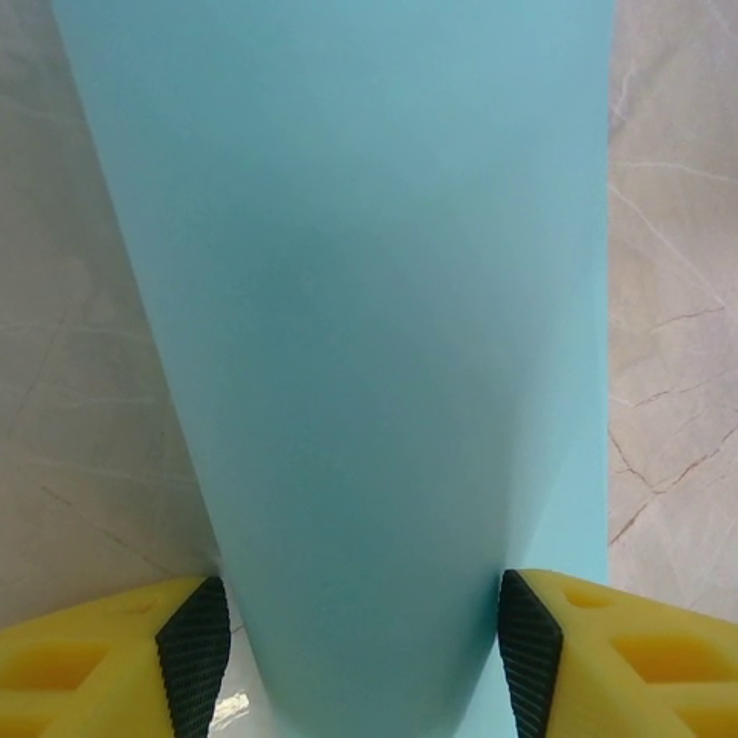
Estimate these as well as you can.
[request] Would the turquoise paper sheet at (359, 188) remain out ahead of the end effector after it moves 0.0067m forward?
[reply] Yes.
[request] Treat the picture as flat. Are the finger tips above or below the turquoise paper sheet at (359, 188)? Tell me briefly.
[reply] The finger tips appear below the turquoise paper sheet at (359, 188) in the picture.
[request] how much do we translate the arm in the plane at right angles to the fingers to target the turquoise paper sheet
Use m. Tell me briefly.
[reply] Just 0.000m to the right and 0.059m up.
